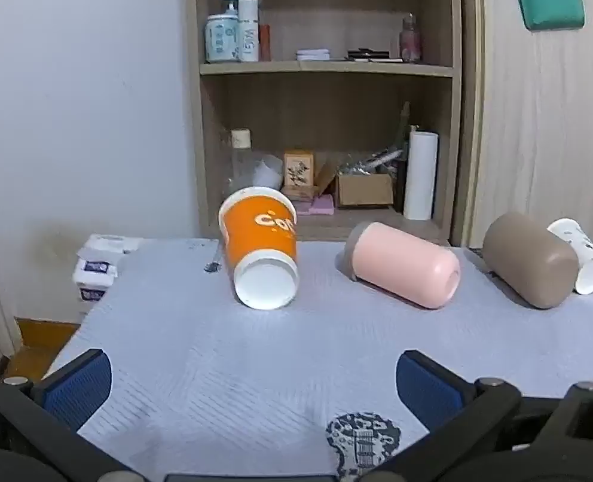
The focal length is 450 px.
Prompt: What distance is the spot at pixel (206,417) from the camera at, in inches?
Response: Close to 11.1 inches.

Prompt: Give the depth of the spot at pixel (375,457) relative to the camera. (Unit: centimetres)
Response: Roughly 25.5 centimetres from the viewpoint.

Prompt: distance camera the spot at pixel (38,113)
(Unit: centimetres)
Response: The camera is 111.3 centimetres from the spot at pixel (38,113).

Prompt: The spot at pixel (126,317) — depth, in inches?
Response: I'd say 15.5 inches.

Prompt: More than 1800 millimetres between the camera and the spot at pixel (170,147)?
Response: nope

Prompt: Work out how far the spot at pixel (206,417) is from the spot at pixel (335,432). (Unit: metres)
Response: ~0.087 metres

